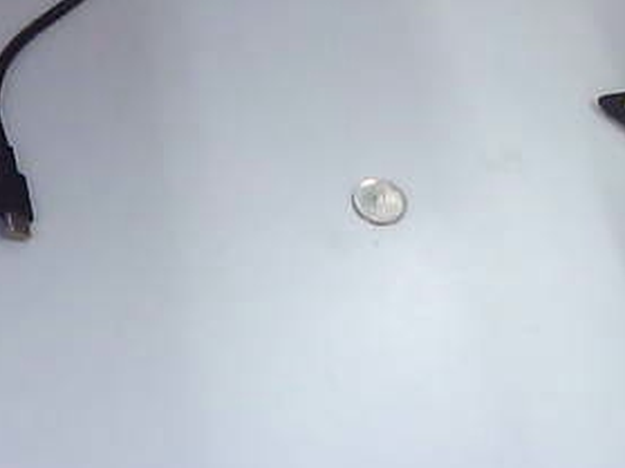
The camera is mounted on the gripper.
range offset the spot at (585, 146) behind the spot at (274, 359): 7.1 cm
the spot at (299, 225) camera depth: 34.0 cm
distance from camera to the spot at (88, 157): 34.4 cm
